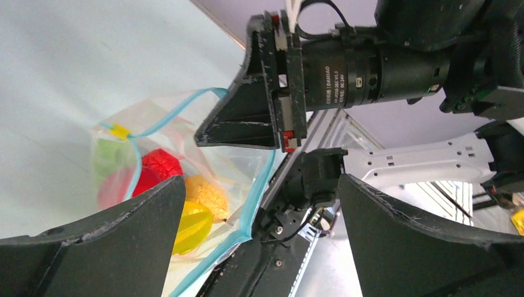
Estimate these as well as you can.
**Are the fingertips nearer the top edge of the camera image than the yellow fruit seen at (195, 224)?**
yes

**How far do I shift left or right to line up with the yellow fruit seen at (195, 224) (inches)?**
left 3 in

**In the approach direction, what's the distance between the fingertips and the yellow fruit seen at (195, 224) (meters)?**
0.05 m

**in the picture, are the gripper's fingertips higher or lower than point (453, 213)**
higher

